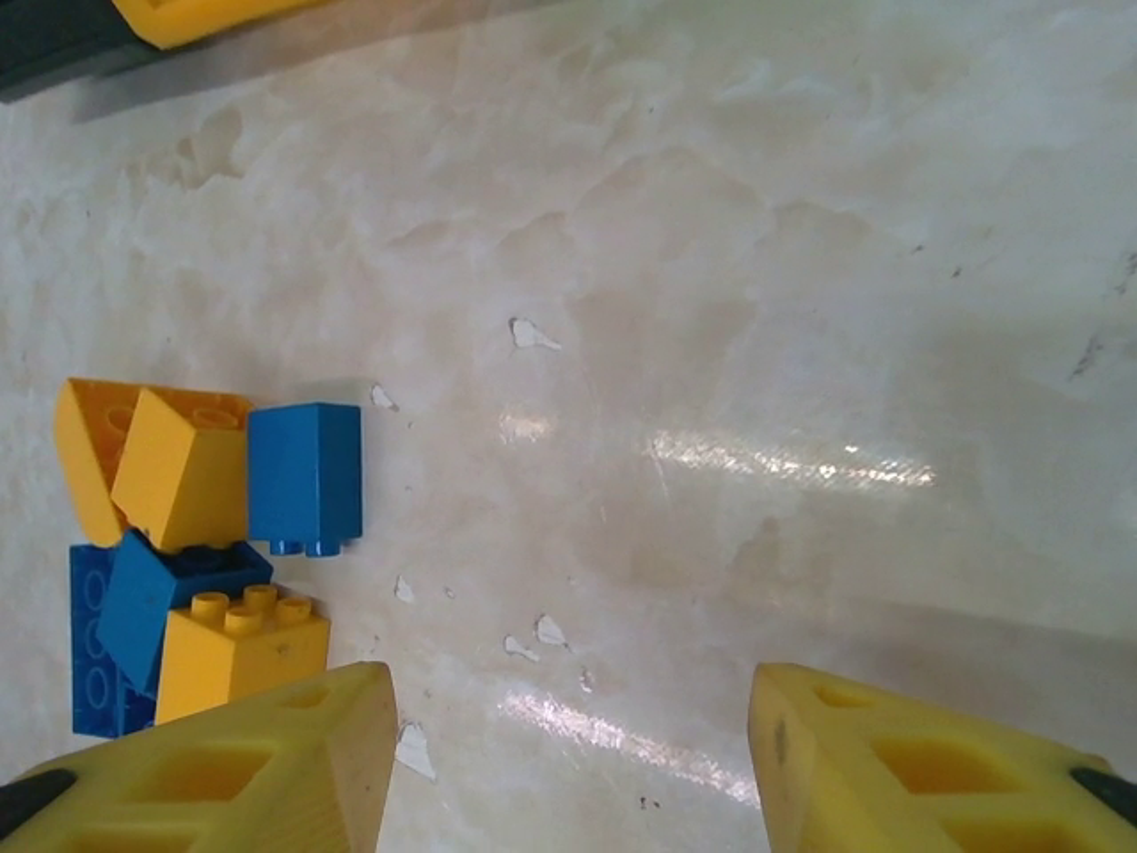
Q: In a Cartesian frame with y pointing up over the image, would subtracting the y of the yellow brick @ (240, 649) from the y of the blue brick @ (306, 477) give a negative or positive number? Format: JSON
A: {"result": "positive"}
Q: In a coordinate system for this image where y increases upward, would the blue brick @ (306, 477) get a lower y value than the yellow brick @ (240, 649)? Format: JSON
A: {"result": "no"}
